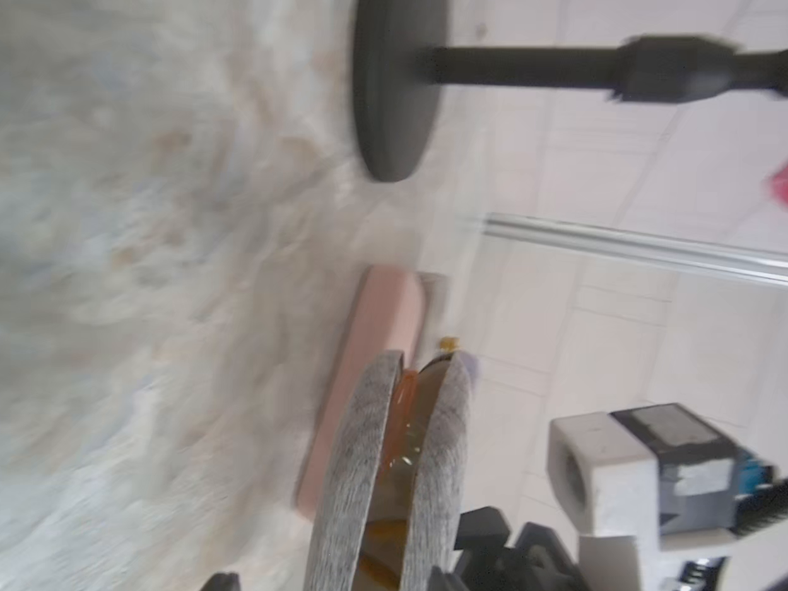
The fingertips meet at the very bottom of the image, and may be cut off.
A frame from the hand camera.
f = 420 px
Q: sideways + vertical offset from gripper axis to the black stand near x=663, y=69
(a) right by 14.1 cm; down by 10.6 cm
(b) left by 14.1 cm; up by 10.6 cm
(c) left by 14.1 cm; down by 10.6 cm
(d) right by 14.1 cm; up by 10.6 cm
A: d
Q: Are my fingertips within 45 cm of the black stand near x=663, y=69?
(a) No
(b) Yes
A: b
